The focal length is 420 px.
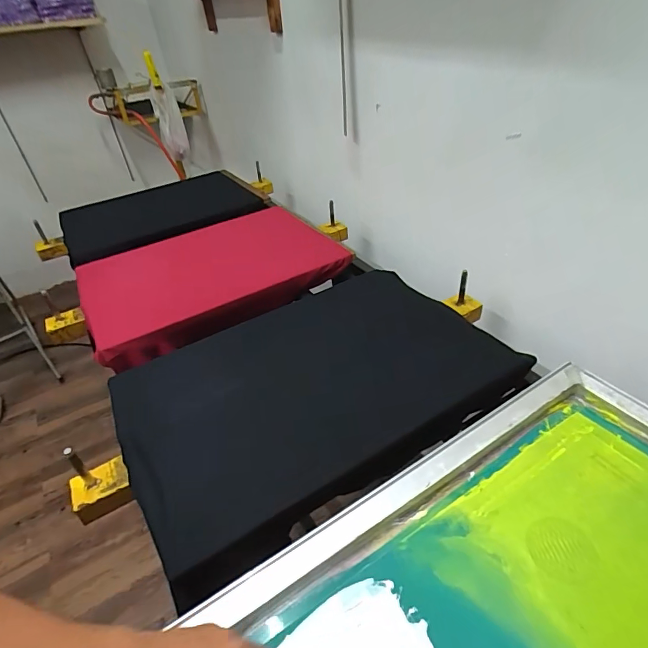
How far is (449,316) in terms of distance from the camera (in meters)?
0.822

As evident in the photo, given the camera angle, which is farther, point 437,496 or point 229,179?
point 229,179

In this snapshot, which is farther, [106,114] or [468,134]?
[106,114]

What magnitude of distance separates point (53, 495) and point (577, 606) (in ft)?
5.430

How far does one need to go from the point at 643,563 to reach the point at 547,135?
40.98 inches

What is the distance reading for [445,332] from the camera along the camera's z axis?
0.746 meters

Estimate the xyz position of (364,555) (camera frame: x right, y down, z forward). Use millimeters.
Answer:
(46, 260, 472)

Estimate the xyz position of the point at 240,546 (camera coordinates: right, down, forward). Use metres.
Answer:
(-0.100, 0.267, 0.504)

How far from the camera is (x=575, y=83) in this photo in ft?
3.293

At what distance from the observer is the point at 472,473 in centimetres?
54.3

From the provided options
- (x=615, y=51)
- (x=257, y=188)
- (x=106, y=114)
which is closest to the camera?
(x=615, y=51)

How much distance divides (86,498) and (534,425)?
2.068ft

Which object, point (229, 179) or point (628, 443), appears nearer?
point (628, 443)

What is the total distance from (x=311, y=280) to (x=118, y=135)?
1.898 metres

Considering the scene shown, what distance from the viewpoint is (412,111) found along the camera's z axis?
1.148 metres

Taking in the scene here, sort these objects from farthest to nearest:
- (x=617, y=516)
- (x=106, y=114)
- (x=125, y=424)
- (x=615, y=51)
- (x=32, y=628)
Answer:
(x=106, y=114) → (x=615, y=51) → (x=125, y=424) → (x=617, y=516) → (x=32, y=628)

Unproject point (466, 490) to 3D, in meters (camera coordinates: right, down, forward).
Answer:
(0.179, 0.208, 0.526)

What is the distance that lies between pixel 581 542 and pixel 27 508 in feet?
5.609

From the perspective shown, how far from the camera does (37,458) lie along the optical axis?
5.513ft

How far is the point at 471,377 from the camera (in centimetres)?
66.2

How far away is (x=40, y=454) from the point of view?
1700mm

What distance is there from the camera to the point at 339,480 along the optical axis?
54.9 centimetres

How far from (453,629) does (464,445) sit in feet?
0.672
